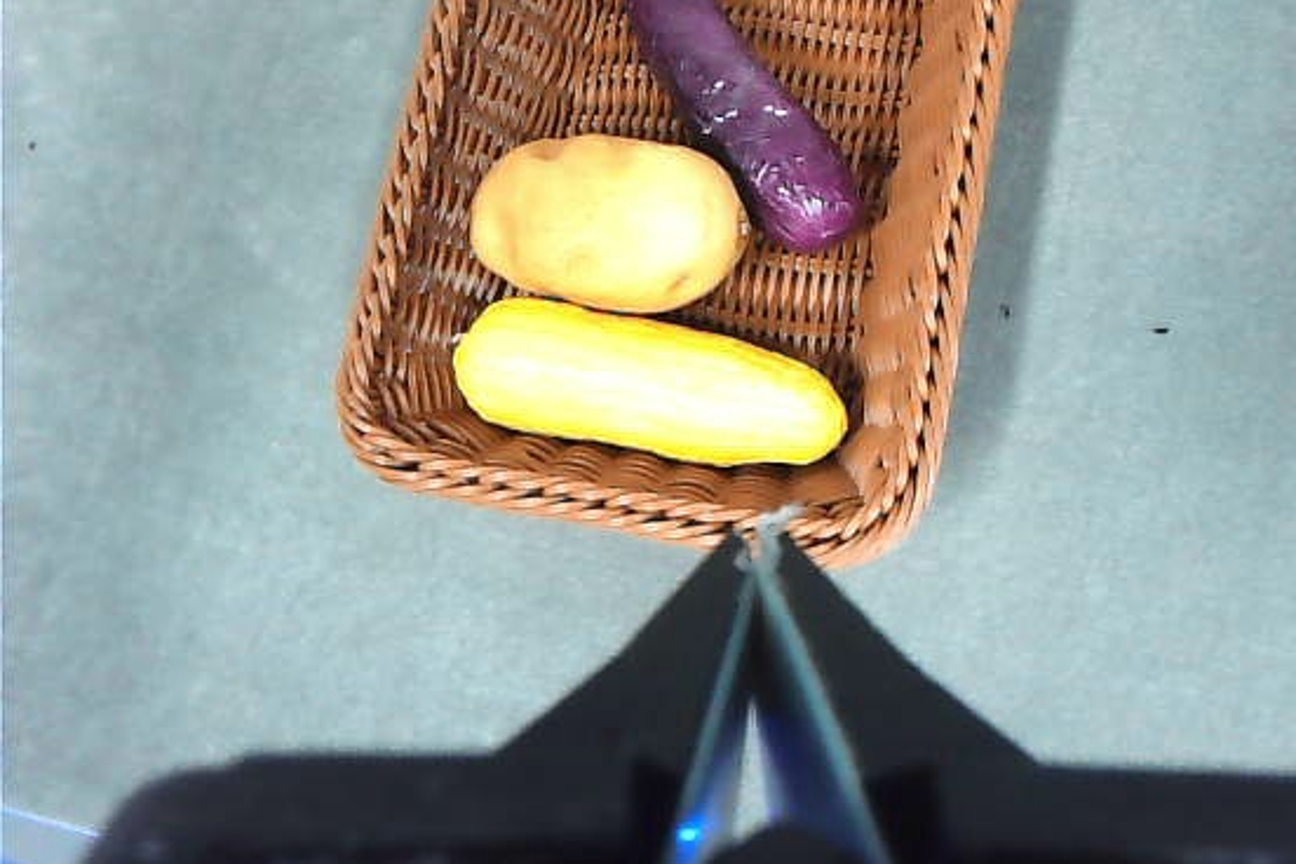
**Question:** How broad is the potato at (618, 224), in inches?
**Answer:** 2.1

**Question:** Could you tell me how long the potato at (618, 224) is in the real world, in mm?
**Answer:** 91

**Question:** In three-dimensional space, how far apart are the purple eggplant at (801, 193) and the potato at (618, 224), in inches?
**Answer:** 2.4

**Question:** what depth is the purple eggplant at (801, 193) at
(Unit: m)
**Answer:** 0.344

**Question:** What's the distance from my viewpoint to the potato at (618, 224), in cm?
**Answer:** 33.0

